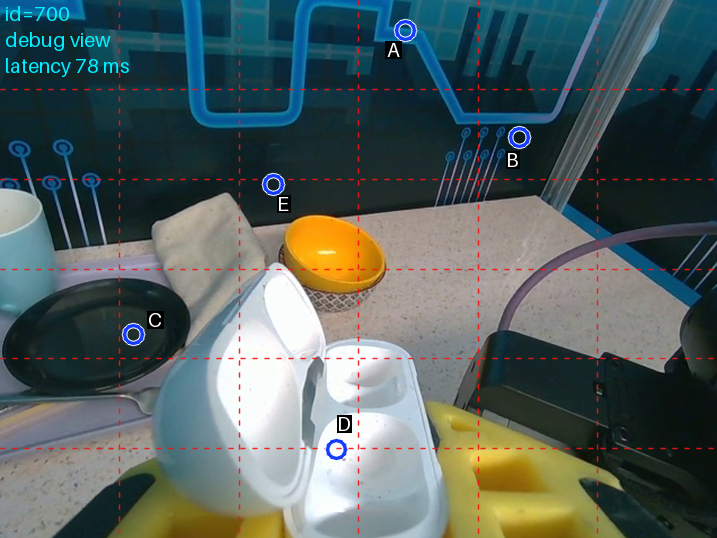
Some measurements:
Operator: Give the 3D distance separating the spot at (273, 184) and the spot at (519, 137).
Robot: around 43.3 cm
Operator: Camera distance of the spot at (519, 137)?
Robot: around 74.5 cm
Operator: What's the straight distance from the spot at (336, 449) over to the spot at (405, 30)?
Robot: around 57.7 cm
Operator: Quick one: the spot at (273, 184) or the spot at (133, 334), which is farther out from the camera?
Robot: the spot at (273, 184)
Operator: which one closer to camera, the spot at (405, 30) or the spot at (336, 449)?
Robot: the spot at (336, 449)
